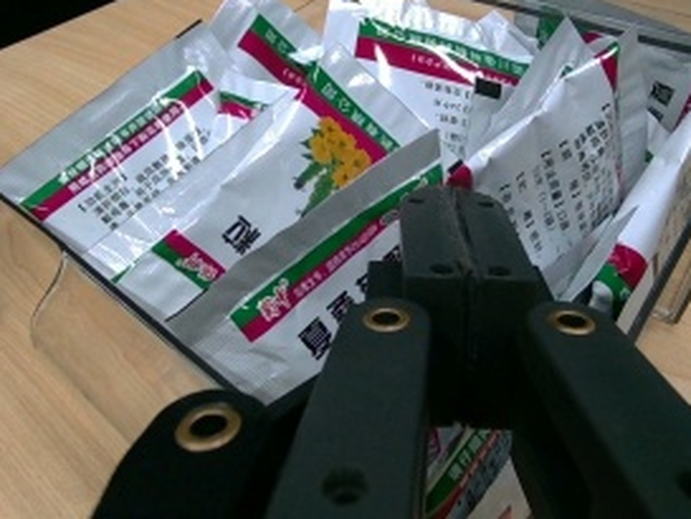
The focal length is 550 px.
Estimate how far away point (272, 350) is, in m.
0.111
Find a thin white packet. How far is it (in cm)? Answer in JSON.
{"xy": [127, 145], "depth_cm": 15.0}
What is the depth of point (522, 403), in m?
0.079
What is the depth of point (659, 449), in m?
0.051
